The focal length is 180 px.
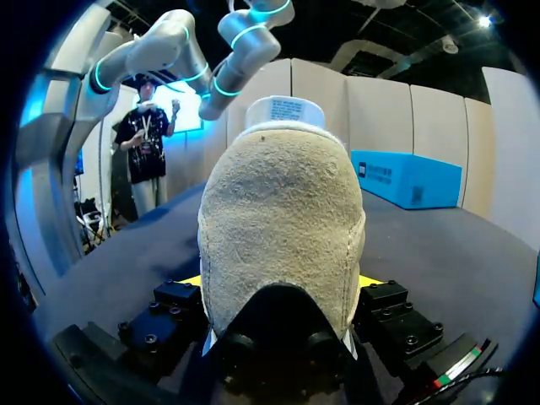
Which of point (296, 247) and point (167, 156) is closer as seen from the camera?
point (296, 247)

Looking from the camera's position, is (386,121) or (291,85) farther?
(386,121)

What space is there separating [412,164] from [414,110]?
1876mm

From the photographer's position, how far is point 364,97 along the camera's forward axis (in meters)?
1.58

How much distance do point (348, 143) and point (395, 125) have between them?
0.62 m

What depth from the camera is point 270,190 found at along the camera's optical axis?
0.07 metres

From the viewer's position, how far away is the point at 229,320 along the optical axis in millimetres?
62

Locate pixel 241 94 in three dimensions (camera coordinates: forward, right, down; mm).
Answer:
(1619, -433, -1228)

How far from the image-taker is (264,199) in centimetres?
6.7

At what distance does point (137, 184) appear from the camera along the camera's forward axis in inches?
40.73

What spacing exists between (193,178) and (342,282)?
2097 millimetres

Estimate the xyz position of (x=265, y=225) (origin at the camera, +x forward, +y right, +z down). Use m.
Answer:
(0.066, -0.006, 0.007)

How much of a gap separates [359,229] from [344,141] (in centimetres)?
197.5

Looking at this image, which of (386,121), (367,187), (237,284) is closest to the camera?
(237,284)

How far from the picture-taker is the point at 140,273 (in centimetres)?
14.7

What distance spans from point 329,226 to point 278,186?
0.084ft

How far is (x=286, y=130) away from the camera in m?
0.07

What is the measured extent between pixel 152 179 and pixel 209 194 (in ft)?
4.79

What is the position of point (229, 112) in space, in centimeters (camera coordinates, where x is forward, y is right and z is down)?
(174.7, -58.5, -107.7)

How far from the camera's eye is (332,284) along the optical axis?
0.06m

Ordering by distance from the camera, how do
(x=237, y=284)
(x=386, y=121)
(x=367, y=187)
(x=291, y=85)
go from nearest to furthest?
(x=237, y=284)
(x=367, y=187)
(x=291, y=85)
(x=386, y=121)

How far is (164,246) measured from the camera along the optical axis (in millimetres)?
210

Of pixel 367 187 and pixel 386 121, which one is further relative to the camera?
pixel 386 121
